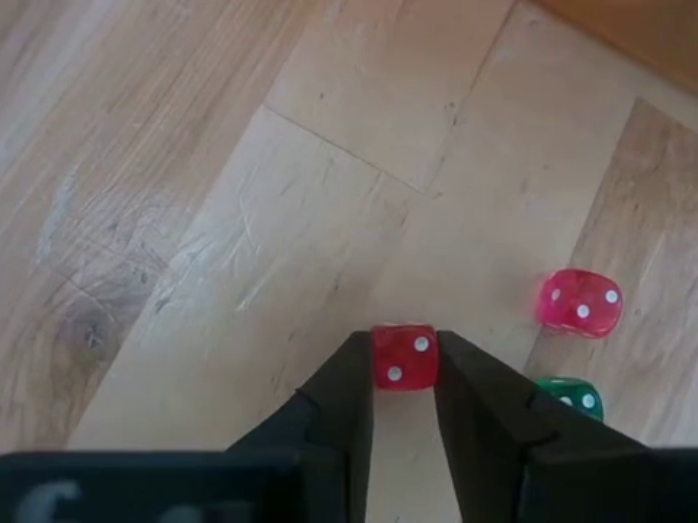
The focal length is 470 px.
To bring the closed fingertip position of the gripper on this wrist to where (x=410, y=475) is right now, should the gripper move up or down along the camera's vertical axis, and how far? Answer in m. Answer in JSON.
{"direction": "down", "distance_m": 0.031}

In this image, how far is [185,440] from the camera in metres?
0.104

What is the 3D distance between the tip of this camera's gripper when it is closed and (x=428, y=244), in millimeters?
26

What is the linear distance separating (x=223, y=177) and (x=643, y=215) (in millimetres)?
111

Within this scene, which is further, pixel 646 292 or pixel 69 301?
pixel 646 292

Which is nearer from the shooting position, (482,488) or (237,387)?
(482,488)

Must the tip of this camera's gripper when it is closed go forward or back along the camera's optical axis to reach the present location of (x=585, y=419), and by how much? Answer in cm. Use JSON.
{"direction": "back", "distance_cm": 4.5}

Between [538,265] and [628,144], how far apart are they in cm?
4.4

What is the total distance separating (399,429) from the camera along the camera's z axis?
11.1 cm

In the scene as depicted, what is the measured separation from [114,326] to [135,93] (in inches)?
2.06

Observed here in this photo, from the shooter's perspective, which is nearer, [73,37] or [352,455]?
[352,455]

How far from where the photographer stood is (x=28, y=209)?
10.2 centimetres

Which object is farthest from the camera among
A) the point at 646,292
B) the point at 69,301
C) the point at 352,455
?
the point at 646,292

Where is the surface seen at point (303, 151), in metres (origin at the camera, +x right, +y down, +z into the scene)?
(-0.011, -0.026, 0.113)

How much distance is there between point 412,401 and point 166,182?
0.076 meters

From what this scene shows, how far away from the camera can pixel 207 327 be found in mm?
106

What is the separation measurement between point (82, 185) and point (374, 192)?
65mm

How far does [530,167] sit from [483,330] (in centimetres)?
4.4

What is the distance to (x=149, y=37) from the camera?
0.109m

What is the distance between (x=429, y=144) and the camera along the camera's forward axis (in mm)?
118

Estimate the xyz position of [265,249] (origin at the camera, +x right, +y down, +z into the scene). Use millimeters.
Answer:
(-19, -3, 110)

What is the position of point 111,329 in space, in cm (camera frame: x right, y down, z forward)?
(-5.1, 1.5, 10.3)

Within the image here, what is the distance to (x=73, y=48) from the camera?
0.107 meters

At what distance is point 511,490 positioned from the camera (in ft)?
0.204

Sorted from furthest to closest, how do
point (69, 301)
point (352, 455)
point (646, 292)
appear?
point (646, 292), point (69, 301), point (352, 455)

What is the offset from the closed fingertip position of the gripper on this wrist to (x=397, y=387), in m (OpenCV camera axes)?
(-0.003, 0.007, -0.008)

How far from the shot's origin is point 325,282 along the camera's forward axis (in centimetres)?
11.1
